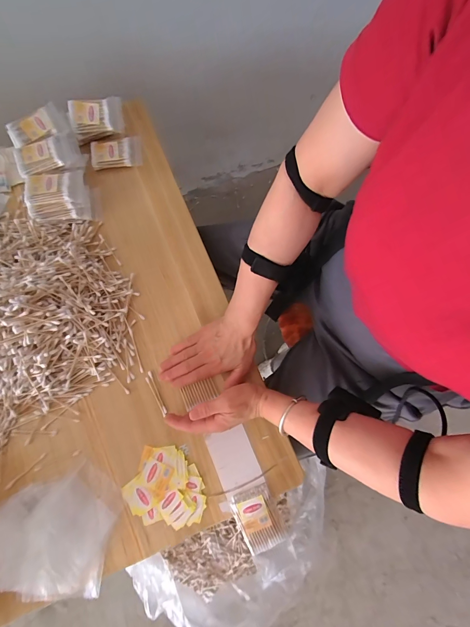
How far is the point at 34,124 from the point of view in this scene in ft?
1.532

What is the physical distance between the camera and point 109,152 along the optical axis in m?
0.506

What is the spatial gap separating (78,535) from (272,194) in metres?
0.524

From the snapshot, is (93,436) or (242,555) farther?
(242,555)

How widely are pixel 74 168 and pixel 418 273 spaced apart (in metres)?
0.515

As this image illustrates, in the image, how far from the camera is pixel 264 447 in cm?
44.9

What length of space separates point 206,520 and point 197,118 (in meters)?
0.790

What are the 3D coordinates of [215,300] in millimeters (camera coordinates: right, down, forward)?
(-33, -23, 504)

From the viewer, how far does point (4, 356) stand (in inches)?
16.36

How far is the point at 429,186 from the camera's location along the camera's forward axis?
0.202 meters

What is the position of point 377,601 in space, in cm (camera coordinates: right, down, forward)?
(41.8, 84.6, 86.5)

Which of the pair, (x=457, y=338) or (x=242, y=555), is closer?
(x=457, y=338)

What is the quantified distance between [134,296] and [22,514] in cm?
34.8

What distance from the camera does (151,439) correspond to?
448 mm

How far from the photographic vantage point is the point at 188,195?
94.9 centimetres

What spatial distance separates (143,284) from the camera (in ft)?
1.632

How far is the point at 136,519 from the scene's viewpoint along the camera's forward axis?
42.6cm

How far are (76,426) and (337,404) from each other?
0.389m

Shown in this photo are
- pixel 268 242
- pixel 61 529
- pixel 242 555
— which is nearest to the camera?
pixel 268 242

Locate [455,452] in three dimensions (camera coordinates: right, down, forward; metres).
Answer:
(0.199, 0.125, 0.265)

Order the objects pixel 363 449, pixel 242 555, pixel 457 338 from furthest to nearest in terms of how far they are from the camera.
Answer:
1. pixel 242 555
2. pixel 363 449
3. pixel 457 338

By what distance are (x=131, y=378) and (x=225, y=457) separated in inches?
7.52

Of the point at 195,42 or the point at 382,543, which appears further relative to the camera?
the point at 382,543
